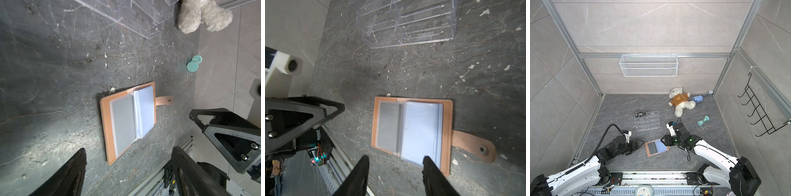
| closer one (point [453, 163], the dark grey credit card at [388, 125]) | Point [453, 163]. |
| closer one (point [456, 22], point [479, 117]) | Point [479, 117]. |
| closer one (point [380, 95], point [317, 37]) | Point [380, 95]. |
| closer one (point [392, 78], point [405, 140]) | Point [405, 140]. |
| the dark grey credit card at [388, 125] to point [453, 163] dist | 5 in. |
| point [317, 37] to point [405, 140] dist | 26 in. |
